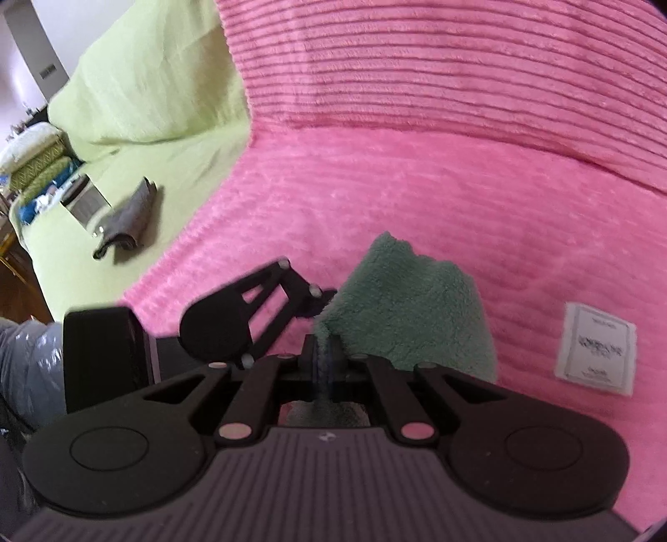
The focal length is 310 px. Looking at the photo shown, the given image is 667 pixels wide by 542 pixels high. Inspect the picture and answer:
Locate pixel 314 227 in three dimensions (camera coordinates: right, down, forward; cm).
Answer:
(-1.4, -4.3, 34.7)

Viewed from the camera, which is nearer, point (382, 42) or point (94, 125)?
point (382, 42)

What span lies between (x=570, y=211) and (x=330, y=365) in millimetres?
324

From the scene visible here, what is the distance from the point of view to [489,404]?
61 millimetres

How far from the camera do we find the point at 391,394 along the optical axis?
0.230ft

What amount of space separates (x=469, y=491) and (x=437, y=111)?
42.6 centimetres

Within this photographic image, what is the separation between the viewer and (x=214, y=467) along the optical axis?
4.4 centimetres

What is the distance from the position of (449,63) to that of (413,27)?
0.064 meters

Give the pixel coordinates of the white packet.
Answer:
[596,350]

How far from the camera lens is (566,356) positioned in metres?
0.184

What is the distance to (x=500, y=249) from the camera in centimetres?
26.0

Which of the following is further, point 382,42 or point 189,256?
point 189,256

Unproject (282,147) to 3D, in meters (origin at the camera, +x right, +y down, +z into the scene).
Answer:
(-0.074, -0.196, 0.489)

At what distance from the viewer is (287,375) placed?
8.9cm

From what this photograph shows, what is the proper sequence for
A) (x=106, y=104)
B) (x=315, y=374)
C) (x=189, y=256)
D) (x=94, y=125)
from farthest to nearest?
(x=94, y=125), (x=106, y=104), (x=189, y=256), (x=315, y=374)

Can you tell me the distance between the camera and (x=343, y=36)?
13.19 inches

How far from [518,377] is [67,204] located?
2.591 ft

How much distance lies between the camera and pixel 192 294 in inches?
13.53
